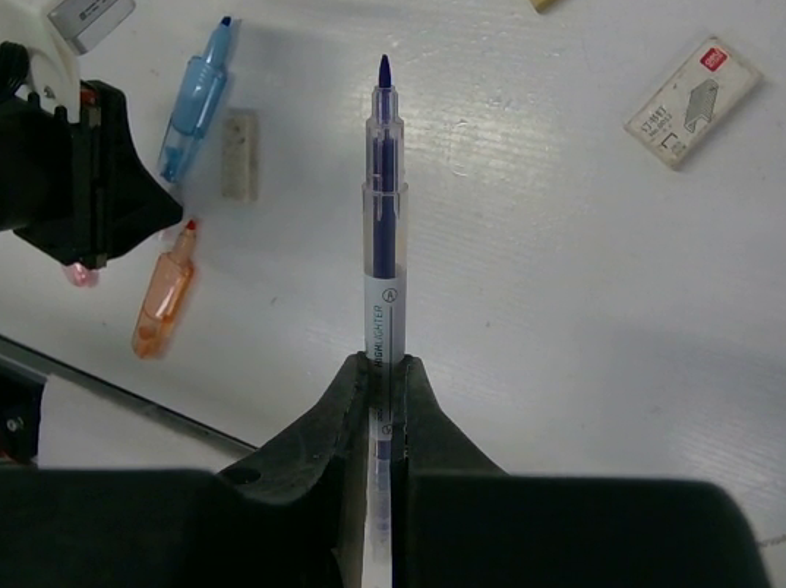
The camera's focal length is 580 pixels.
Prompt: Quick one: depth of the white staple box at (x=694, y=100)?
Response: It's about 0.263 metres away.

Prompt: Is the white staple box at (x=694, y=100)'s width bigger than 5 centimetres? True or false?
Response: false

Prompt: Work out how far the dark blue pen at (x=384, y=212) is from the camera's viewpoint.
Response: Maybe 0.124 metres.

